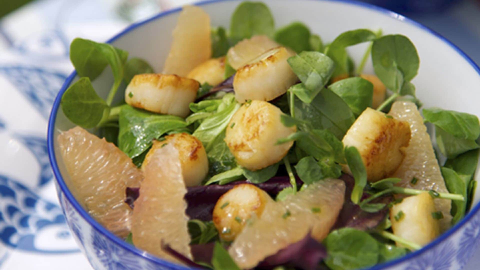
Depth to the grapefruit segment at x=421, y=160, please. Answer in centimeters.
About 32.8 cm.
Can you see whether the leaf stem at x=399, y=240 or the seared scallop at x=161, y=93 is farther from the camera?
I'd go with the seared scallop.
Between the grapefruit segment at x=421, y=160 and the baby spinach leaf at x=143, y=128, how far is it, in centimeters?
My estimate is 12.9 cm.
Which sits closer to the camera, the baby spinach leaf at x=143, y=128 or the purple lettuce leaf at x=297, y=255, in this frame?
The purple lettuce leaf.
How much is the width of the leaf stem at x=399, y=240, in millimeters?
Maybe 2 mm.
